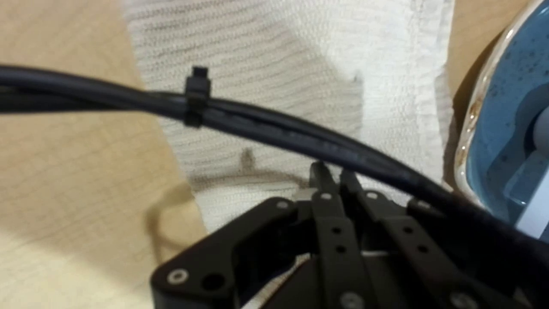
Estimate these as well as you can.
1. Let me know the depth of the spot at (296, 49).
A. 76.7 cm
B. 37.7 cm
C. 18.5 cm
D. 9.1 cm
C.
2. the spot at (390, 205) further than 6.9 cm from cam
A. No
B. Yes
B.
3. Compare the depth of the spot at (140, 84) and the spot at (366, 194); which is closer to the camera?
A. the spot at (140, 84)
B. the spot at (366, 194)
B.
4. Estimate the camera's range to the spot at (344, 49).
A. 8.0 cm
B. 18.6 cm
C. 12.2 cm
B.
